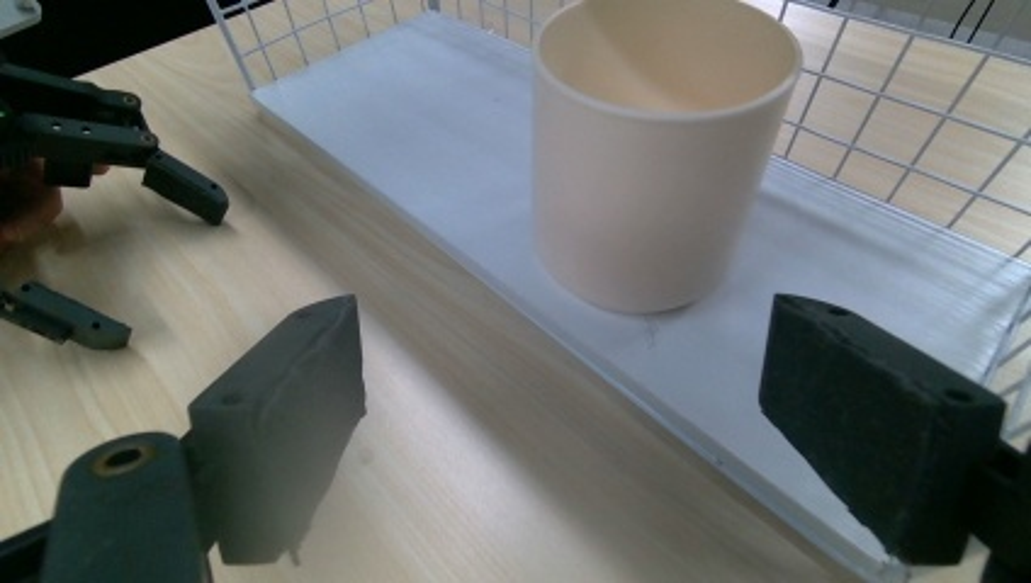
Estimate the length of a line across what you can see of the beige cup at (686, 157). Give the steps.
True span ≈ 7.3 cm
Edge pixels: (536, 157), (769, 157)
Apparent span = 769 − 536 = 233 px
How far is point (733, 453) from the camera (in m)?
0.172
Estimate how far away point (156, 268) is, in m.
0.262
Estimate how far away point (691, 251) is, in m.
0.181
